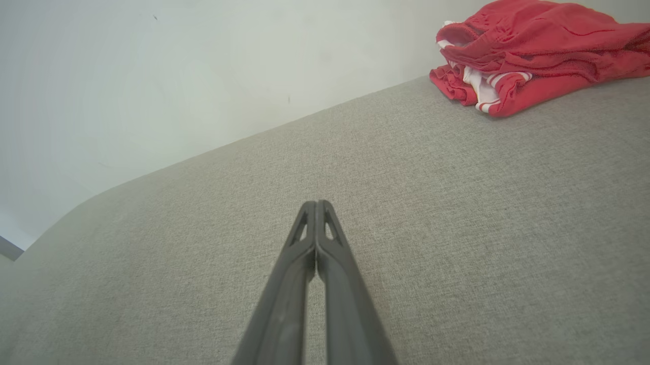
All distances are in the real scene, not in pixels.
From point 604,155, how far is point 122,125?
2.833 ft

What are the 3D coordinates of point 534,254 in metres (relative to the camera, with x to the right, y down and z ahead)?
(0.120, 0.030, 0.140)

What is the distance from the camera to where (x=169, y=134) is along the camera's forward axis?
63.3 cm

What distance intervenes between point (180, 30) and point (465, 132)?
0.587m

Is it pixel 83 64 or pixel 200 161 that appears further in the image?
pixel 83 64

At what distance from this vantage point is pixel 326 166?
265 millimetres

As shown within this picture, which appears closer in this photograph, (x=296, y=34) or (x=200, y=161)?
(x=200, y=161)

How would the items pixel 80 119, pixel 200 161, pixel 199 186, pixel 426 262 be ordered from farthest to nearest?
pixel 80 119, pixel 200 161, pixel 199 186, pixel 426 262

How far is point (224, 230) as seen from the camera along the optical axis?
0.240 m

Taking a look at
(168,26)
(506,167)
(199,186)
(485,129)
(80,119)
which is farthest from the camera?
(80,119)

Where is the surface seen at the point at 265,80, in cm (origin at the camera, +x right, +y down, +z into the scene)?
(-13.7, -27.6, 56.0)

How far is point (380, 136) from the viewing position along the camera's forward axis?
0.905 feet

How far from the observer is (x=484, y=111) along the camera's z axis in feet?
0.781

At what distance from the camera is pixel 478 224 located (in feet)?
0.538

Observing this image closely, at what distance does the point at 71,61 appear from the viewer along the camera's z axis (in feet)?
1.724

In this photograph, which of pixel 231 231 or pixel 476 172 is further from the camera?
pixel 231 231

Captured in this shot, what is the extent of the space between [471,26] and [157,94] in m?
0.640

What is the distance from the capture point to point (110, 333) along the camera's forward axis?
19.9 cm

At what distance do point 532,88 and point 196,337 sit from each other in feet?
1.159

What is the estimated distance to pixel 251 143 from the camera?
399 millimetres

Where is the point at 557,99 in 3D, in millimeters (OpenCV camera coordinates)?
(221, -99, 229)

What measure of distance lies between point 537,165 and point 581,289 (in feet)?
0.322

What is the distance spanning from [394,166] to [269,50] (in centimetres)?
45.2
